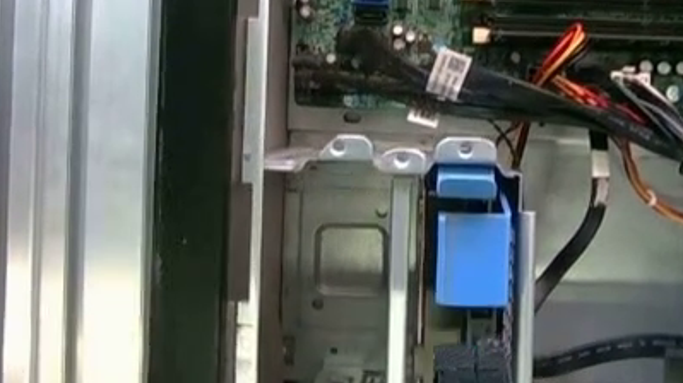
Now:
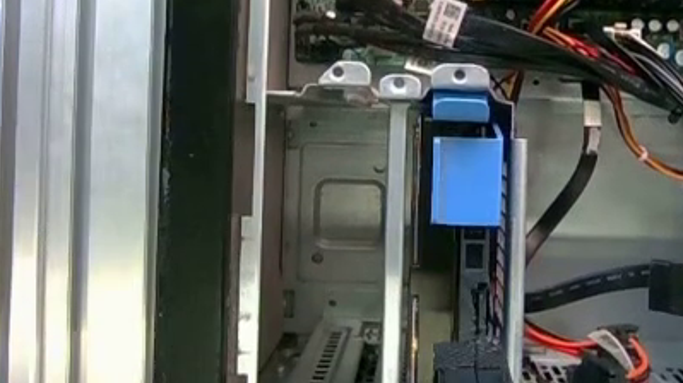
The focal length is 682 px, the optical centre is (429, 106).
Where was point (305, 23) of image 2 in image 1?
[304, 68]
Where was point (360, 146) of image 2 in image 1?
[361, 190]
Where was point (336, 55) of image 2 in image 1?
[336, 99]
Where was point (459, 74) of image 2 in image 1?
[465, 148]
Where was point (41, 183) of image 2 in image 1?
[35, 227]
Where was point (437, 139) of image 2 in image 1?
[442, 215]
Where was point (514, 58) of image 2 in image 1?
[520, 111]
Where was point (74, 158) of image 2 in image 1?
[68, 201]
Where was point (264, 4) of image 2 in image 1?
[261, 78]
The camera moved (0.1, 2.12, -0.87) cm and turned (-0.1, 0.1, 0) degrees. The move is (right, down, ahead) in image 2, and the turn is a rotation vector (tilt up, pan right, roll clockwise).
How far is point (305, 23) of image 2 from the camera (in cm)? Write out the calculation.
Match in image 1: (304, 68)
Lens distortion: small
Corrected for the turn = (304, 68) rotated by (0.1, -0.1, 0) degrees = (303, 67)
Parallax in y = 67 − 23 = 44 px
Pixels from centre = 67 − 106 = -39 px
Depth = (focal length × move down − pixels from centre × move ahead) / parallax = (682 × 2.12 − (-39) × (-0.87)) / 44 = (1445.84 − 33.93) / 44 = 1411.91 / 44 = 32.1 cm
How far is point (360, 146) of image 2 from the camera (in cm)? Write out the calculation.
Match in image 1: (361, 190)
Lens distortion: small
Corrected for the turn = (361, 190) rotated by (0.1, -0.1, 0) degrees = (360, 189)
Parallax in y = 189 − 146 = 43 px
Pixels from centre = 189 − 106 = 83 px
Depth = (focal length × move down − pixels from centre × move ahead) / parallax = (682 × 2.12 − 83 × (-0.87)) / 43 = (1445.84 − (-72.21)) / 43 = 1518.05 / 43 = 35.3 cm
